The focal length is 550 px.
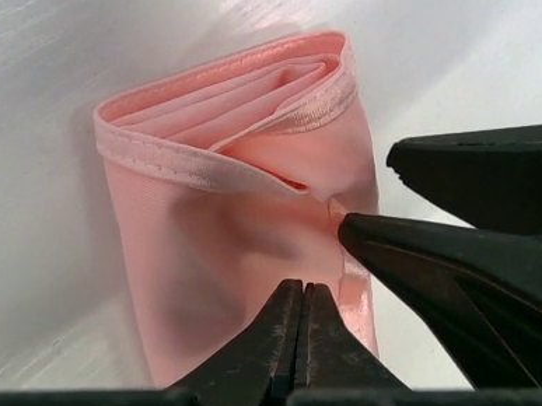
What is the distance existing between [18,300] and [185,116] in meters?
0.062

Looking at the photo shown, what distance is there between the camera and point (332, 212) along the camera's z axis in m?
0.140

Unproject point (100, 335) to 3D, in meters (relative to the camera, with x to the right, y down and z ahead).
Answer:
(-0.047, 0.037, 0.156)

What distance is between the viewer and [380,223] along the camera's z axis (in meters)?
0.125

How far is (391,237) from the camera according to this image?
120 mm

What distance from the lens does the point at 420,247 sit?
0.113 metres

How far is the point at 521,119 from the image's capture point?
0.241 meters

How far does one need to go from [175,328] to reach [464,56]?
147mm

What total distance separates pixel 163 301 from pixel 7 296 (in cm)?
3.8

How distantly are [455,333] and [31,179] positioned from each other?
0.105 m

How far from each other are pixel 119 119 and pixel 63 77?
1.5 cm

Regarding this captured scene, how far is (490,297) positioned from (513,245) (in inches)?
0.44

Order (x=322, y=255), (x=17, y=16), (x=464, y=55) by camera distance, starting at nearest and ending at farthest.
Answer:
(x=17, y=16) → (x=322, y=255) → (x=464, y=55)

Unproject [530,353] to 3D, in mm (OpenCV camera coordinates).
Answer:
(52, 30, 103)

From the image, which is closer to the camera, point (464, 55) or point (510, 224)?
point (510, 224)

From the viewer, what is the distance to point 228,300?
0.138 m

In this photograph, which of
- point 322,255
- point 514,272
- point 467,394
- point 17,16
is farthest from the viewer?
point 322,255

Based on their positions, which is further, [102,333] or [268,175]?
[102,333]

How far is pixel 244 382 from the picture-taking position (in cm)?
8.0

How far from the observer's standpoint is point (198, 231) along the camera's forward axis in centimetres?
13.0

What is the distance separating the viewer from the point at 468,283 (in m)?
0.105

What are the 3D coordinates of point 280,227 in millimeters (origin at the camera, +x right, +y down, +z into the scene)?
(3, 6, 139)

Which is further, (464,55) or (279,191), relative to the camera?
(464,55)
